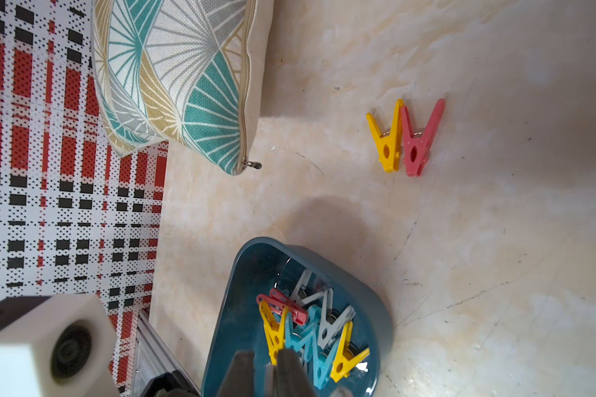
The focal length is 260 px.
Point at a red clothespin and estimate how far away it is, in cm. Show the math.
Position in the image: (276, 300)
Edges: (262, 293), (307, 319)
Size in the image = √((307 - 262)² + (319 - 293)²) = 52 px
Real size ≈ 5.1 cm
Depth = focal length × real size / size in the image = 260 × 5.1 / 52 = 25.5 cm
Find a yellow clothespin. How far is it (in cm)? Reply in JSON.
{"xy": [388, 144], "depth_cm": 21.7}
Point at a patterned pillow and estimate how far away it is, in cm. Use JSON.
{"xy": [179, 51], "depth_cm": 22.1}
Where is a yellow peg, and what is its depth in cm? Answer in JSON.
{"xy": [273, 329], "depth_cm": 26.8}
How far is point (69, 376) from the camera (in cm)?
9.4
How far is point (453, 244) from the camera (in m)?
0.193
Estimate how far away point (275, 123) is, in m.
0.327
